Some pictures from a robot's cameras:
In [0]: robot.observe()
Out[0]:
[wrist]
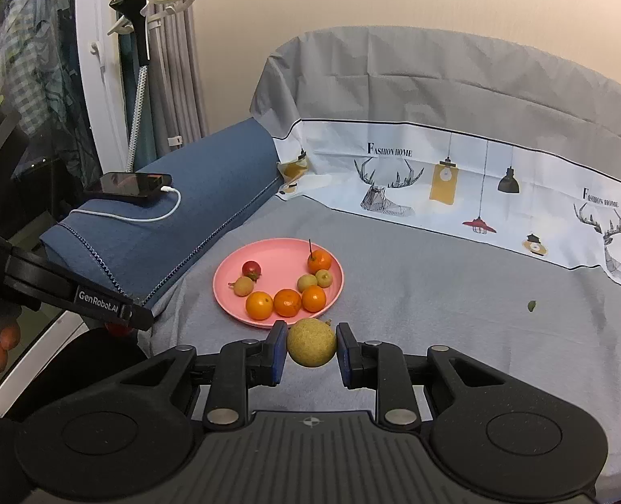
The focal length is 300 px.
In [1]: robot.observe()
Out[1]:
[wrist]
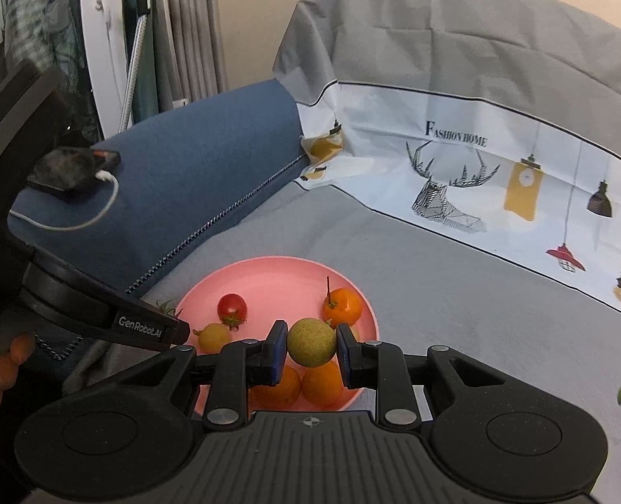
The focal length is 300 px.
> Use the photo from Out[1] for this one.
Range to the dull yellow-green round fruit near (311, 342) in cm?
12.6cm or so.
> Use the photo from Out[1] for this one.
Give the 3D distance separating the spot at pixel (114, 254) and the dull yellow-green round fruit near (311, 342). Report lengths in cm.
Just about 24.6cm.
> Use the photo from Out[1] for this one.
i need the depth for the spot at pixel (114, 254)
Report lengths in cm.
Looks like 26.3cm.
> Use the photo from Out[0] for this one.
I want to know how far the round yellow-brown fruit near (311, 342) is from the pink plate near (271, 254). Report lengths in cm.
Roughly 40.9cm in a straight line.
